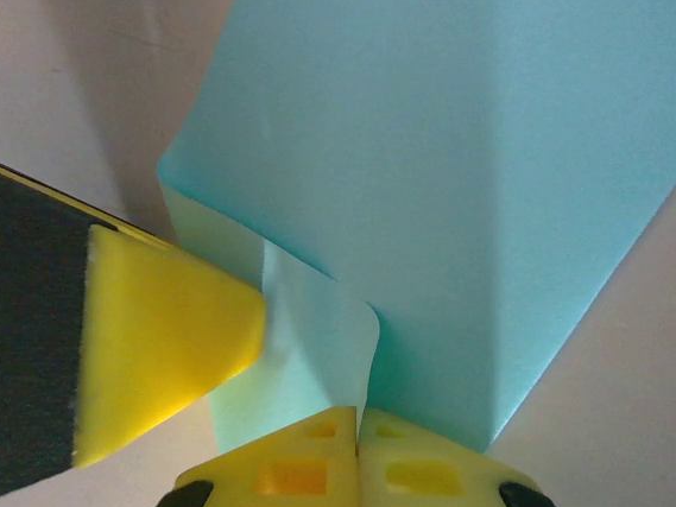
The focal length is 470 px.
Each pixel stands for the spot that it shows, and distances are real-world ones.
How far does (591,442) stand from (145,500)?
0.12m

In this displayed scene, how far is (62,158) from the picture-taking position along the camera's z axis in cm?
14.4

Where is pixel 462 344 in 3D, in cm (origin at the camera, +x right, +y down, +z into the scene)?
(2.3, 1.7, 8.5)

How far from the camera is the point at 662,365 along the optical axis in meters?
0.07

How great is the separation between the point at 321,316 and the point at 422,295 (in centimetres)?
2.3

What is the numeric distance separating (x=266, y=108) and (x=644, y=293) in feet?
0.27

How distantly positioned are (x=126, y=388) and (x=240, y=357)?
0.03m

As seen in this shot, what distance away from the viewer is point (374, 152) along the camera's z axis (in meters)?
0.09

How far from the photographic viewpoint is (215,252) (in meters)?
0.11

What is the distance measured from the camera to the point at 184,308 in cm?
8.2

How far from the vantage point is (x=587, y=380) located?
0.07m

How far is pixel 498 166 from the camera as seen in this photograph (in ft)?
0.27

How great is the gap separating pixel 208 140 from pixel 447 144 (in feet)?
0.20

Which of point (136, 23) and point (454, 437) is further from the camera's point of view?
point (136, 23)

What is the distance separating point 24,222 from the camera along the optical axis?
6.5cm

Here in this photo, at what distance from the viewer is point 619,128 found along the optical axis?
0.07 m

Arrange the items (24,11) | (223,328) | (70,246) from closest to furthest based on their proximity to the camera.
1. (70,246)
2. (223,328)
3. (24,11)

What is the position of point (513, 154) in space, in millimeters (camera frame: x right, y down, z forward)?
(30, -17, 80)

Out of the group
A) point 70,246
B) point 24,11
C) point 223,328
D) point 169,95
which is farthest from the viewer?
point 24,11

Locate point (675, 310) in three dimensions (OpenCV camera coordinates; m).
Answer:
(0.051, 0.009, 0.069)

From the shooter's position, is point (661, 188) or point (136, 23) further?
point (136, 23)

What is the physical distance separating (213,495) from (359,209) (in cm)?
5.7

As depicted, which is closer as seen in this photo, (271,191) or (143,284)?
(143,284)
